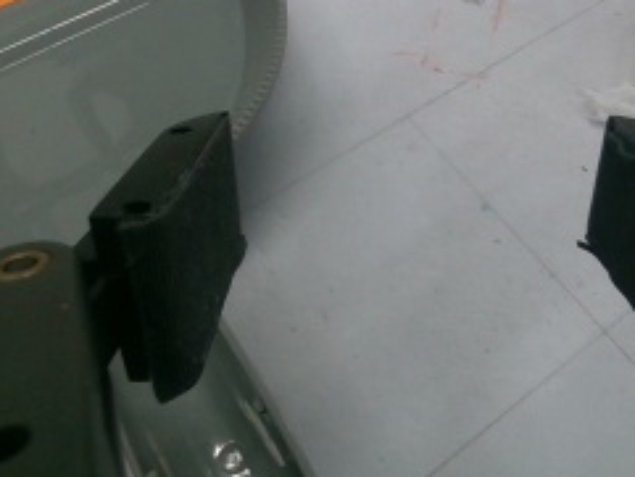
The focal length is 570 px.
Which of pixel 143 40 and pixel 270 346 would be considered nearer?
pixel 270 346

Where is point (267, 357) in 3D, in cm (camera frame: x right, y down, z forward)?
(-1.3, 3.3, 16.2)

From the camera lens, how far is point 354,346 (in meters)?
0.161

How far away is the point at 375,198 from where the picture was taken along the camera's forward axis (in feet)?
0.591

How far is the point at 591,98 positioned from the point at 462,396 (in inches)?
4.42

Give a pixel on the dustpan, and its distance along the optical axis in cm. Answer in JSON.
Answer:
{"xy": [22, 140], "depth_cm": 20.6}

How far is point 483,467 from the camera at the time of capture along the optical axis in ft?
0.471

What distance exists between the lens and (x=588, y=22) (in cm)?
20.2

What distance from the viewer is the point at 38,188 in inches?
7.76

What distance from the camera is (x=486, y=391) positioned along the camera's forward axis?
0.496 feet

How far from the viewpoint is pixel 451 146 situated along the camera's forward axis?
0.186 m

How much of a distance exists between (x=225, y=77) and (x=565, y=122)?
120mm

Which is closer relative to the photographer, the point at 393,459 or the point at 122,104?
the point at 393,459

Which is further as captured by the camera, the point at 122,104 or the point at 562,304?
the point at 122,104

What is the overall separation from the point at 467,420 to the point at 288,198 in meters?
0.085

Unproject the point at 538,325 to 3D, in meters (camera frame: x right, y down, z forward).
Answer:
(0.063, 0.025, 0.157)

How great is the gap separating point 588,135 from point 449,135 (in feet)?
0.154

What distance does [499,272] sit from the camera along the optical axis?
16.5 cm
